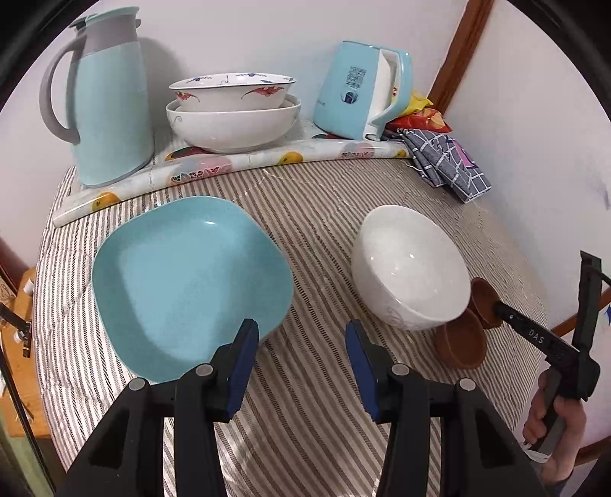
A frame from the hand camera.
Ranking the surface at (140, 435) and the surface at (189, 330) by depth, the farther comes out as the surface at (189, 330).
Ranking the surface at (224, 71) and the surface at (374, 218) by depth, the farther comes out as the surface at (224, 71).
Ranking the surface at (176, 259) and the surface at (361, 210) by depth, the farther comes out as the surface at (361, 210).
The distance separating the surface at (140, 435) and the surface at (361, 210) is roughly 0.30 metres.
The surface at (382, 302) has a depth from the camera of 0.16 metres.
Going straight from the surface at (189, 330) to the surface at (176, 259) covers 0.06 metres.
Going straight from the surface at (224, 71) to the surface at (382, 302) covers 0.43 metres.
